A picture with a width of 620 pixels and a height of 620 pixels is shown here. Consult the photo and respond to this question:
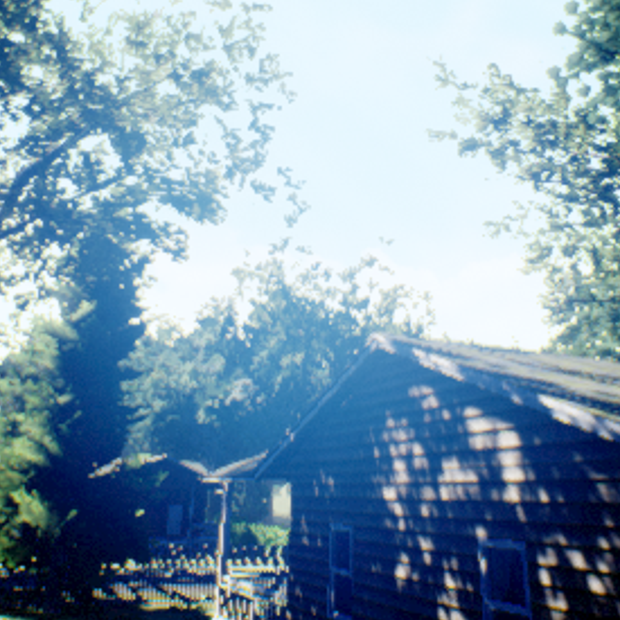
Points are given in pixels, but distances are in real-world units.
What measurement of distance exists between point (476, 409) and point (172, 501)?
56368mm

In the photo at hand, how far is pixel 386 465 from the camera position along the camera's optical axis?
1384cm

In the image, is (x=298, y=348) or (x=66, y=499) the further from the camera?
(x=298, y=348)

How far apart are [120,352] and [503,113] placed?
826 inches

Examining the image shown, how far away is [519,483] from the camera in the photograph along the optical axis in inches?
413

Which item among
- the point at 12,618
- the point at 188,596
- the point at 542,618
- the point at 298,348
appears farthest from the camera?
the point at 298,348

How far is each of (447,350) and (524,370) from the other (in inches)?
57.1

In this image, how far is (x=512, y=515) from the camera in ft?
34.7

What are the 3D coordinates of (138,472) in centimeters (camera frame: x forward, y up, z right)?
(3134, -613, -691)

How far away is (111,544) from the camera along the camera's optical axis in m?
29.5

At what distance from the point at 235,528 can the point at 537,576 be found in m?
64.1

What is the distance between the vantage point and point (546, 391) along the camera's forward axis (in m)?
9.65

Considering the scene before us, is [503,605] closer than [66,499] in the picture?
Yes

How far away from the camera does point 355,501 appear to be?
14.8 m

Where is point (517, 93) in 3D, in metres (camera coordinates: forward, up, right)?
(33.74, 10.65, 10.17)

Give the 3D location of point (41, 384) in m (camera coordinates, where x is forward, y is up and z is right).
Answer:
(29.65, -2.58, -10.50)

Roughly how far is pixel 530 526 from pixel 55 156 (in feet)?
53.8

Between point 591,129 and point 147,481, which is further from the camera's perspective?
point 591,129

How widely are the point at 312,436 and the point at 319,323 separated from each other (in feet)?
127

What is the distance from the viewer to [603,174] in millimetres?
30765

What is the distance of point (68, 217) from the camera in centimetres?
1832

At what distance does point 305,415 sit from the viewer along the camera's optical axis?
1605 cm

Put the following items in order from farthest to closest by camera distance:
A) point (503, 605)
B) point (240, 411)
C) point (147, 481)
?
point (240, 411)
point (147, 481)
point (503, 605)
